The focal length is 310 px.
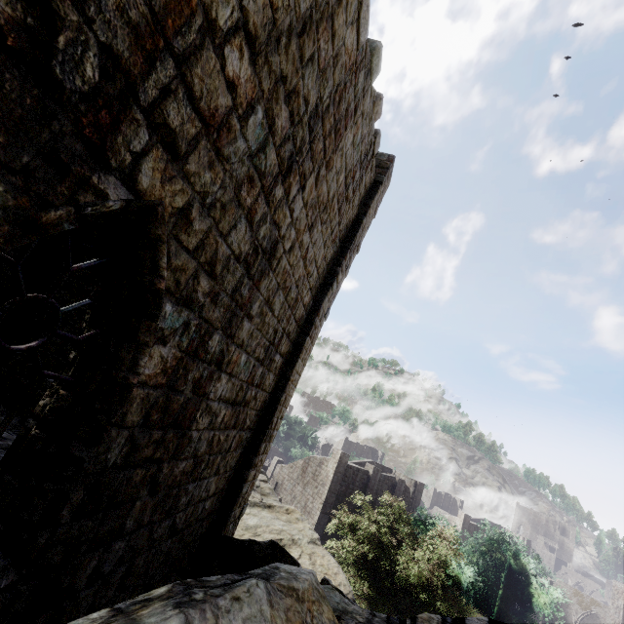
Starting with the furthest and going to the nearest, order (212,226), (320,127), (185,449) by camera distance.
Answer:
(320,127) → (185,449) → (212,226)

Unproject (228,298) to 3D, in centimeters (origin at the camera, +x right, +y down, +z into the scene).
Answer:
(-119, -19, 444)

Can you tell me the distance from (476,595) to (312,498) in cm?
1802

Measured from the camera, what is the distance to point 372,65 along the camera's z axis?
6.31 meters

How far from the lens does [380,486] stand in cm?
3531

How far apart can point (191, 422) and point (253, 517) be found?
748 centimetres

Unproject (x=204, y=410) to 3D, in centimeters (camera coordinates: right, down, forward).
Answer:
(-170, 156, 493)

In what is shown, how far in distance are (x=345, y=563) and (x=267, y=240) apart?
28.3m

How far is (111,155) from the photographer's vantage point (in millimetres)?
2168

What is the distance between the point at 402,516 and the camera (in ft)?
79.4

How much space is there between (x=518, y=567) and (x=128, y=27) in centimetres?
4508

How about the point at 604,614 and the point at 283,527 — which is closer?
the point at 283,527

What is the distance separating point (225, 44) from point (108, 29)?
117 centimetres

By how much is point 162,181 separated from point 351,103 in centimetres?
499

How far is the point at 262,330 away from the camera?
6.08 metres

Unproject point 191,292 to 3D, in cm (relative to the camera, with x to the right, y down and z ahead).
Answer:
(-139, -23, 361)

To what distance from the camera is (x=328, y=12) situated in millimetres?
4066

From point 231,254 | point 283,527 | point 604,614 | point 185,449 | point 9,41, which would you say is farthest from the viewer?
point 604,614

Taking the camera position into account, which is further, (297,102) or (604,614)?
(604,614)

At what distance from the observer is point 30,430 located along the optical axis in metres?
3.00

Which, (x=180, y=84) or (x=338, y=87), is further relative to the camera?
(x=338, y=87)

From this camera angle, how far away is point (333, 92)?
16.9ft

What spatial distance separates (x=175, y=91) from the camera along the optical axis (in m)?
2.44
